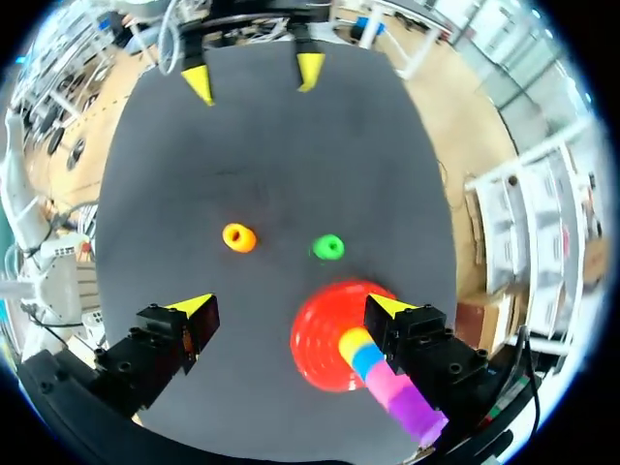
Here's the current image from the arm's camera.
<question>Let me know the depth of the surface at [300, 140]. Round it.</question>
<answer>29cm</answer>
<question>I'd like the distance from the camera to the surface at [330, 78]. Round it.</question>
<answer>32cm</answer>
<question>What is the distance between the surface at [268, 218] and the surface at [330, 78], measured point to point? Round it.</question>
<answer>29cm</answer>
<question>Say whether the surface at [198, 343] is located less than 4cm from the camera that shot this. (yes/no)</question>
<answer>no</answer>
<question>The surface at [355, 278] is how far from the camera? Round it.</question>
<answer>27cm</answer>
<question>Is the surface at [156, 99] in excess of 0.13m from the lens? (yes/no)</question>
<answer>yes</answer>
